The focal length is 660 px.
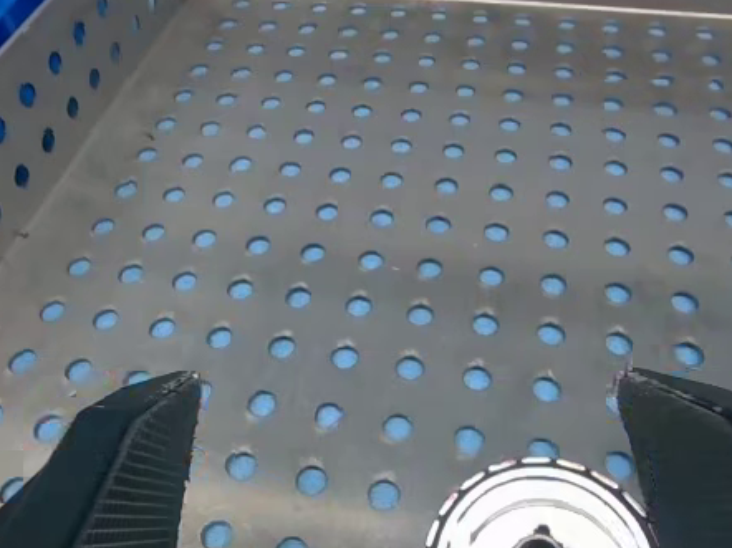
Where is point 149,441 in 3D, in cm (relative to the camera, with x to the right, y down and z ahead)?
(-2.6, 2.0, 7.8)

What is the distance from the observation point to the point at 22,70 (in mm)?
211

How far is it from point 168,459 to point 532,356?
118 millimetres

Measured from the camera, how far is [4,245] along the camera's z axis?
20.5 cm

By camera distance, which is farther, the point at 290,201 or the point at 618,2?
the point at 618,2

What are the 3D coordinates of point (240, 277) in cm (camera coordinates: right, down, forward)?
(-3.8, 0.1, 19.7)

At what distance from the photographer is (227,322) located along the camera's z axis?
18.6 centimetres

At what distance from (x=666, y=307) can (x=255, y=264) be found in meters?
0.120

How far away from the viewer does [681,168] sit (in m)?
0.225

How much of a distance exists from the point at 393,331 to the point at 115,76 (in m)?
0.160

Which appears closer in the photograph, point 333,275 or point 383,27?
point 333,275

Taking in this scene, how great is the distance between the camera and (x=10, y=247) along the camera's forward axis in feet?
0.678

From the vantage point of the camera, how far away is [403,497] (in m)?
0.152

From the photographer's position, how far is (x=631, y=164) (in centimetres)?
22.6

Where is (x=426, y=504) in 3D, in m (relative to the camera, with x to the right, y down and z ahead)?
(0.014, 0.054, 0.150)

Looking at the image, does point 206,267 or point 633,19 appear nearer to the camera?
point 206,267

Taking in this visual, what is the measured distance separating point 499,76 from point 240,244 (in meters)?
0.125

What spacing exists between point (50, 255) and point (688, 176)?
20.9cm

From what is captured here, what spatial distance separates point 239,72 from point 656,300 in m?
0.181

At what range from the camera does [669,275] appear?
0.196 metres

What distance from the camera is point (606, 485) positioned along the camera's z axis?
148mm
